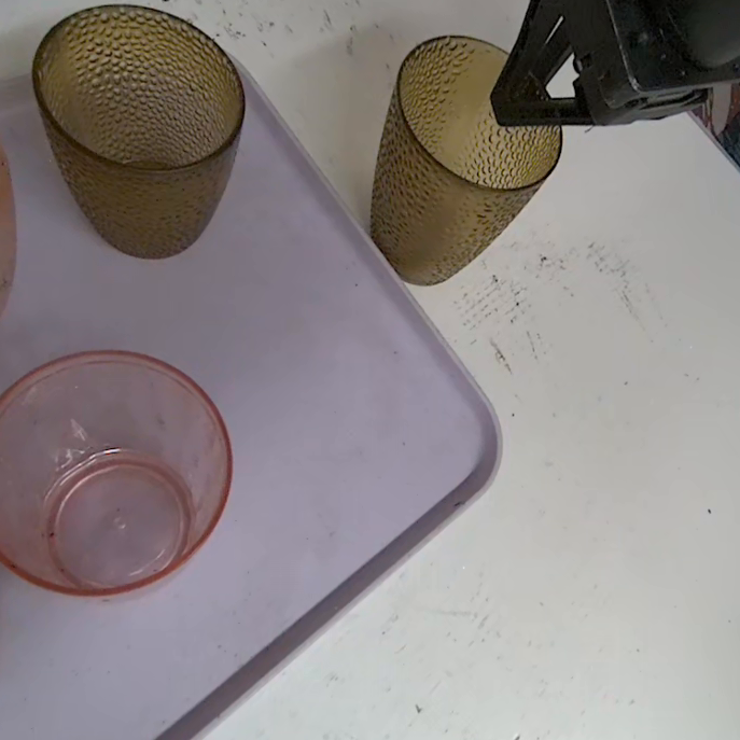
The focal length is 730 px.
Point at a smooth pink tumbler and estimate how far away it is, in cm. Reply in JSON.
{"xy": [99, 463], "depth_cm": 28.7}
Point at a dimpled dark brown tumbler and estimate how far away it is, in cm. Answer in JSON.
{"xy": [135, 82], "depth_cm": 31.2}
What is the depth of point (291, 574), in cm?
30.9
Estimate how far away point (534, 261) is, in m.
0.422
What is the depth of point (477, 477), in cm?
35.3
